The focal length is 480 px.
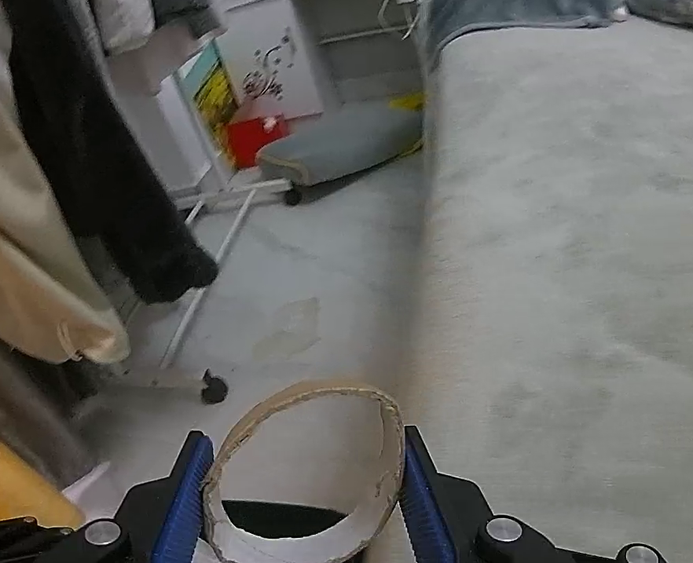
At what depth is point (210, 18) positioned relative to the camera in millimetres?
880

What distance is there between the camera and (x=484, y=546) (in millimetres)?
73

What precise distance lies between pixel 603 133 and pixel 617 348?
24.9cm

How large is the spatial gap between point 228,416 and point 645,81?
0.80 m

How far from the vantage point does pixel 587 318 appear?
229mm

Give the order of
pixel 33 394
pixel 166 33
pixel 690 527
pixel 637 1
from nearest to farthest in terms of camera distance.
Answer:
pixel 690 527 < pixel 33 394 < pixel 637 1 < pixel 166 33

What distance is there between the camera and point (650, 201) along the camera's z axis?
28.5 centimetres

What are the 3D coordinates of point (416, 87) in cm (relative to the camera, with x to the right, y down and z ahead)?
(26.8, -72.2, 168.6)

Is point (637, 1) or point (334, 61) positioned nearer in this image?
point (637, 1)

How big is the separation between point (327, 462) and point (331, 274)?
0.45m

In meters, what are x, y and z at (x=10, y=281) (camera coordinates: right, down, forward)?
(-0.391, -0.006, 0.466)

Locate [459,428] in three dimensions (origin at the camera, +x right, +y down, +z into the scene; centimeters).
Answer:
(5.3, 6.7, 21.3)

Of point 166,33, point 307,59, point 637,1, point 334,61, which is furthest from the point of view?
point 334,61

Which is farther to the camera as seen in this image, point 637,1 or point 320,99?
point 320,99

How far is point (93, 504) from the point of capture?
0.69m

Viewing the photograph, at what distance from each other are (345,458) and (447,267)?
0.46 m

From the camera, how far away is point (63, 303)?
1.617 feet

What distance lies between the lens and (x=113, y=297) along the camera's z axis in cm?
67.8

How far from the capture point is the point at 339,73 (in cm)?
173.7

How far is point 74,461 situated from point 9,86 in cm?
62.3

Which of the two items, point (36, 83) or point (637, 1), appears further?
point (637, 1)

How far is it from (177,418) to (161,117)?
0.79m

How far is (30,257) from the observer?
0.46m
